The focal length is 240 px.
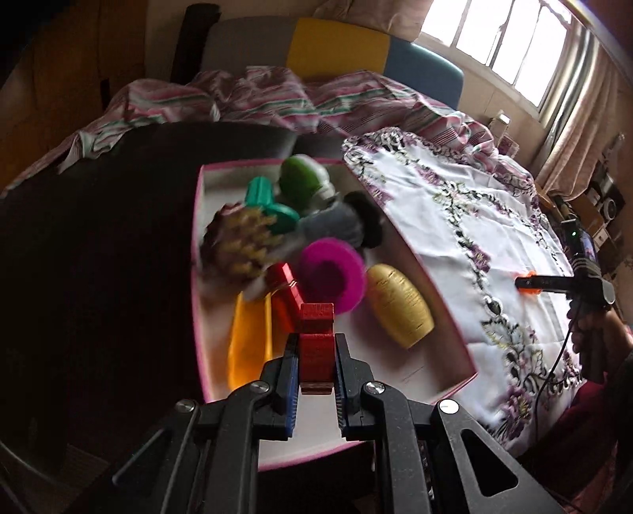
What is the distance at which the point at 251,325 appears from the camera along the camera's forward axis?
6.05 inches

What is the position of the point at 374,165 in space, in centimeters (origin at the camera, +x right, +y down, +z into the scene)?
(10.3, -19.3, 38.2)

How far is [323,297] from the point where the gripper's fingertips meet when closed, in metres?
0.05

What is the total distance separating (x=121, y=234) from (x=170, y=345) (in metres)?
0.16

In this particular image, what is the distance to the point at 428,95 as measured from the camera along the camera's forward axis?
2.341 ft

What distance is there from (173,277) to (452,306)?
0.28 meters

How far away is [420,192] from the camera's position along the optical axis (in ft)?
1.20

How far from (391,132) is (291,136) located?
0.23 m

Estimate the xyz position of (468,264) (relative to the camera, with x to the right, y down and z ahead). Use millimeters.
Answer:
(208, -16, 282)

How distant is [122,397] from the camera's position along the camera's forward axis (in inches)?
4.79

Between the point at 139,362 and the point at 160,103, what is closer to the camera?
the point at 139,362

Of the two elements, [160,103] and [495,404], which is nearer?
[495,404]

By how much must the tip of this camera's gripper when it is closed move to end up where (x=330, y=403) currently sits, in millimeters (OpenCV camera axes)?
(11, 52, 20)

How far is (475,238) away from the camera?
33.5 cm

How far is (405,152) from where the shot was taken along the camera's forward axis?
462 mm

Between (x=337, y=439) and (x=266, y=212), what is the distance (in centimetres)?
18.5

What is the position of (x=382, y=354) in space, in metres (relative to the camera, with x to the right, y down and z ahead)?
(0.053, 0.061, 0.178)

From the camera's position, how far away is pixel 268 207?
0.20 m

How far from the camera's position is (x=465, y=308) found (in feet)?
0.77

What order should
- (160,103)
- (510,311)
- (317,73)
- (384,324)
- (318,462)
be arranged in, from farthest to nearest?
(317,73) > (160,103) > (510,311) > (384,324) > (318,462)

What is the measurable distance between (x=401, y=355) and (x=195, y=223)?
206 millimetres

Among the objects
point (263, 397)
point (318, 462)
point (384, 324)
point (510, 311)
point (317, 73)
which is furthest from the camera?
point (317, 73)

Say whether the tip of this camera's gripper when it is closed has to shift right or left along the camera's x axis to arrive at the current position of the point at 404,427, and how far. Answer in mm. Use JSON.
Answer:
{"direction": "right", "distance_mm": 26}

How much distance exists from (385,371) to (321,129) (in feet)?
1.99

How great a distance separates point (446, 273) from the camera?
258mm

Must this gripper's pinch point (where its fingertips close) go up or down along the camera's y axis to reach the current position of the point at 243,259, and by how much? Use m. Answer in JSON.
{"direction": "up", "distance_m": 0.046}

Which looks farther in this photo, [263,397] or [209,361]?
[209,361]
